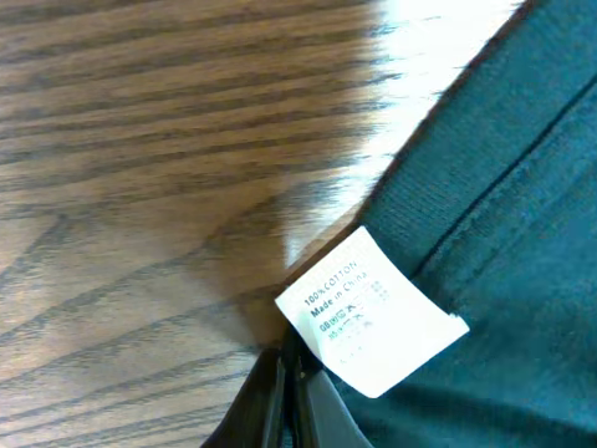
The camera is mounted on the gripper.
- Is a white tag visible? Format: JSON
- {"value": true}
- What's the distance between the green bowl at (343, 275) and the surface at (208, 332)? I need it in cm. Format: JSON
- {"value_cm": null}
